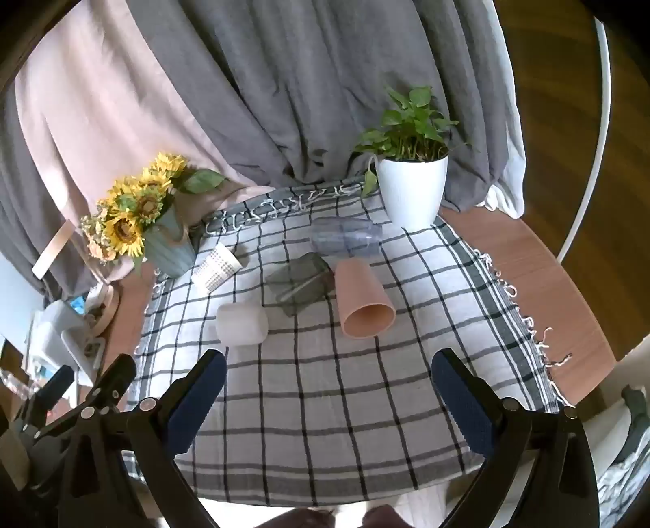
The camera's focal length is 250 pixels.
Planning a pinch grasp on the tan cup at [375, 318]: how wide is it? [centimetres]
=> about 6.5 centimetres
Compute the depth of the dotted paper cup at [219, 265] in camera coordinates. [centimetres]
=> about 44.8 centimetres
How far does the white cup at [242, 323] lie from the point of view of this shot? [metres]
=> about 0.339 metres
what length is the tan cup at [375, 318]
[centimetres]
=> about 11.9 centimetres
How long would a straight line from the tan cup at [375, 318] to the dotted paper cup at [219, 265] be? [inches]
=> about 11.9 inches
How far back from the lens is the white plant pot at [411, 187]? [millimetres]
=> about 398 millimetres
